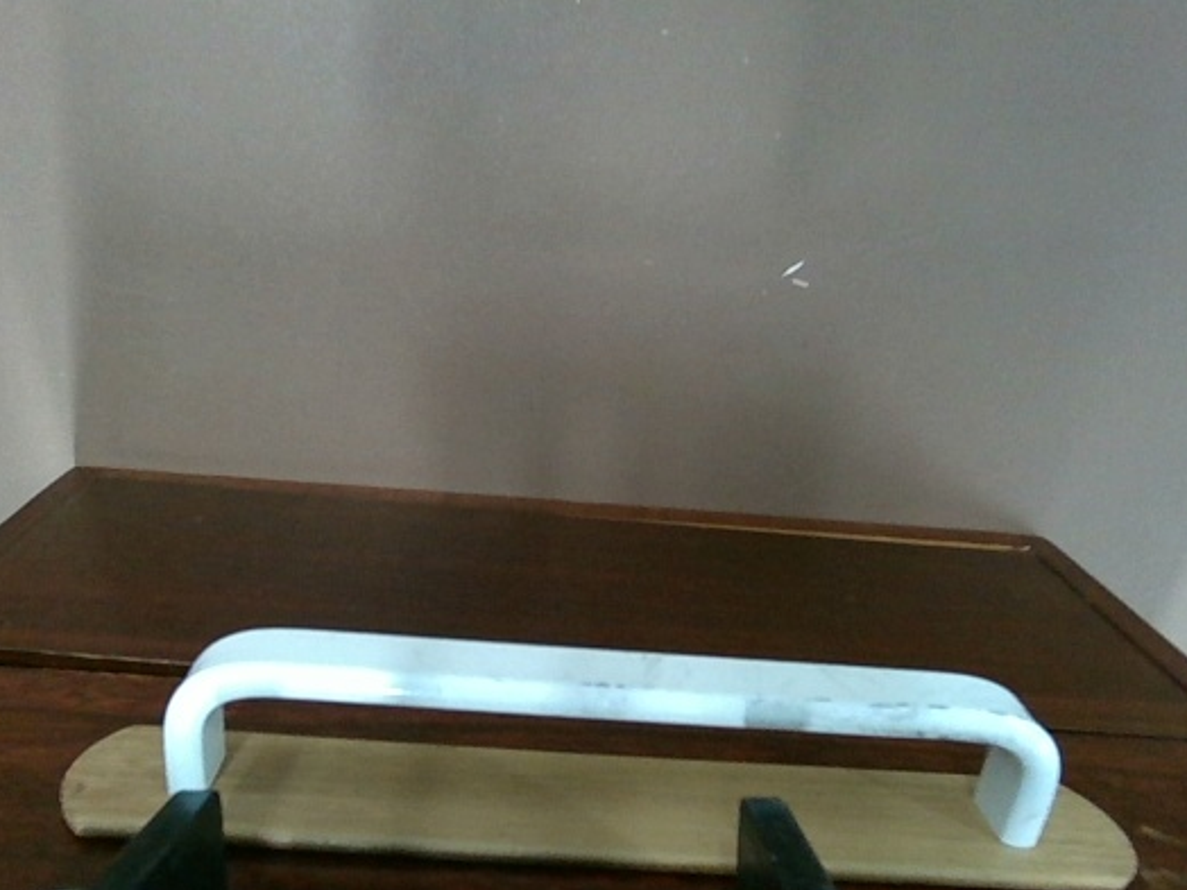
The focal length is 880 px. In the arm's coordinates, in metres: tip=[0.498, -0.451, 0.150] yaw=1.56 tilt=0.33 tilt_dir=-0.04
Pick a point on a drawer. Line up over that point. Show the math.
Drawer: at (596, 800)
Going straight down, the gripper lands at: (479, 844)
Gap right in the picture ≈ 0.022 m
Gap up in the picture ≈ 0.003 m
Picture right, in the arm's axes = (cos(yaw), sin(yaw)) = (cos(1.56), sin(1.56)) = (0.011, 1.000)
Picture up, in the arm's axes = (-sin(yaw), cos(yaw)) = (-1.000, 0.011)
Move = gap right · picture right + gap up · picture up = 0.022 · (0.011, 1.000) + 0.003 · (-1.000, 0.011) = (-0.003, 0.022) m
Goal = tip + move = (0.498, -0.451) + (-0.003, 0.022) = (0.495, -0.429) m
Distance to move = √((-0.003)² + 0.022²) = 0.022 m
Already lined up (within 0.02 m)? 0.022 ≥ 0.02, so no
